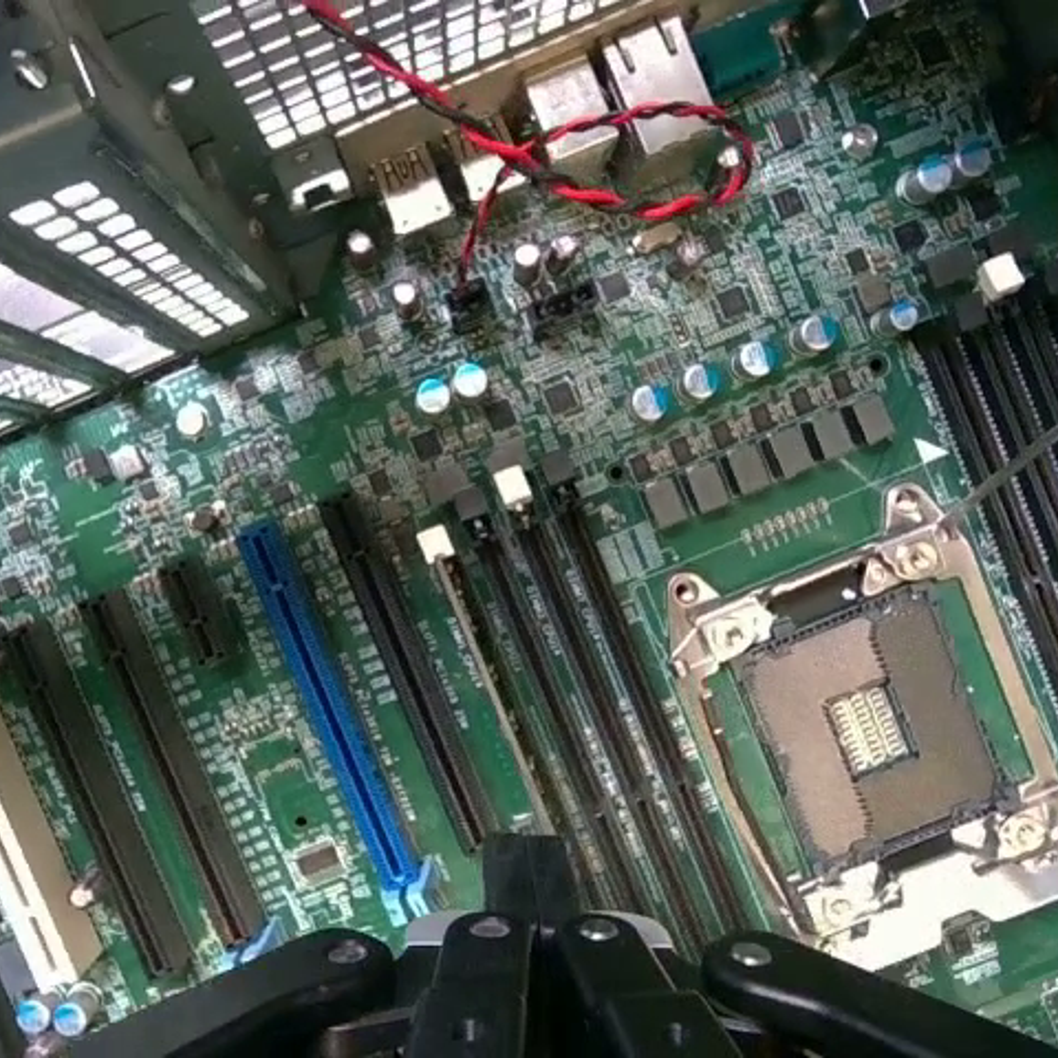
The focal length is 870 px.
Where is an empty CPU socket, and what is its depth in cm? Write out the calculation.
Position in the image: (869, 739)
Edge pixels: (828, 622), (912, 842)
Apparent size = √((912 - 828)² + (842 - 622)²) = 235 px
Real size ≈ 5.7 cm
Depth = focal length · real size / apparent size = 870 · 5.7 / 235 = 21.1 cm
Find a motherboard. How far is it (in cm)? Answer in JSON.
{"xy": [638, 378], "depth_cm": 20.6}
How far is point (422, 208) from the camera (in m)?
0.190
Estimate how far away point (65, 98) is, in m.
0.098
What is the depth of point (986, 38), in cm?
20.2
